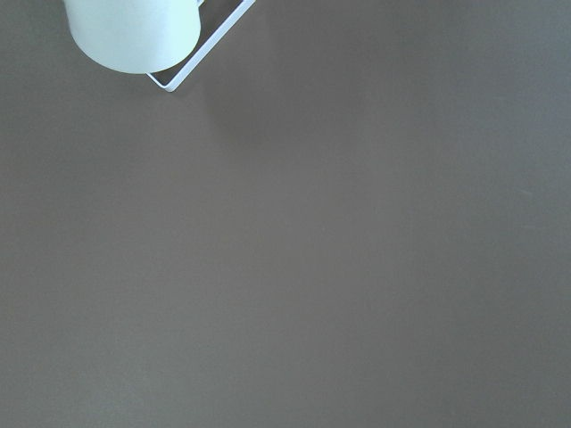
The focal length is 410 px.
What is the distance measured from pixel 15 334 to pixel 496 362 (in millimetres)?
371

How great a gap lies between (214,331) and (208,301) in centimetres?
2.3

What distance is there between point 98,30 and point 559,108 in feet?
1.028

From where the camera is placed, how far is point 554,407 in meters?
0.319

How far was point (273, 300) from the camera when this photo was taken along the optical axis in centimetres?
31.4

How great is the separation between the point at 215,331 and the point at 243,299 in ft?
0.107

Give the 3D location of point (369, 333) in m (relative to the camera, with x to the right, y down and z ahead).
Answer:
(0.064, 0.089, 0.315)

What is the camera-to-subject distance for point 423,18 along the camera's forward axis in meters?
0.303

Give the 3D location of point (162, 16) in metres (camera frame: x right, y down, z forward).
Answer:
(-0.061, -0.099, 0.205)

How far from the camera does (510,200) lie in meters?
0.311

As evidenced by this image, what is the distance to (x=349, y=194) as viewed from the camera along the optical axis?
0.308m

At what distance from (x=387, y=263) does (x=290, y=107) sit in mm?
137

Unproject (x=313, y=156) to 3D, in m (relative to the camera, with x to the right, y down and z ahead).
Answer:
(0.020, -0.044, 0.306)

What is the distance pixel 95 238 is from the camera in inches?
12.28

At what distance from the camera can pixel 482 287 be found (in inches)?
12.41

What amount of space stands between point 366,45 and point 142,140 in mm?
178

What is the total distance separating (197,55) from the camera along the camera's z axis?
0.292 m

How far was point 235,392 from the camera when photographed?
31.8 cm
